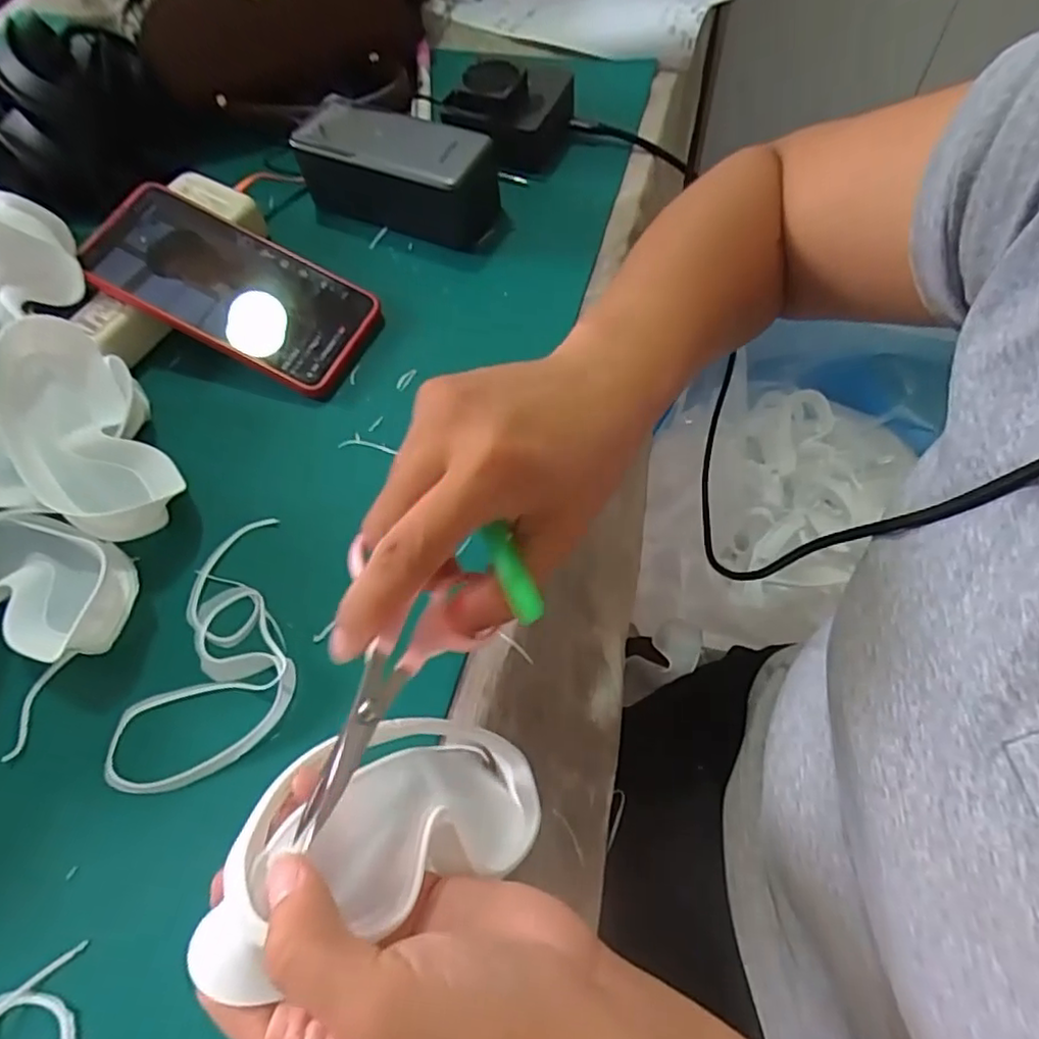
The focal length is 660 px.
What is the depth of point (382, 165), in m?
0.399
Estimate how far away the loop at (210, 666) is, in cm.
31.9
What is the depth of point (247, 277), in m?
0.383
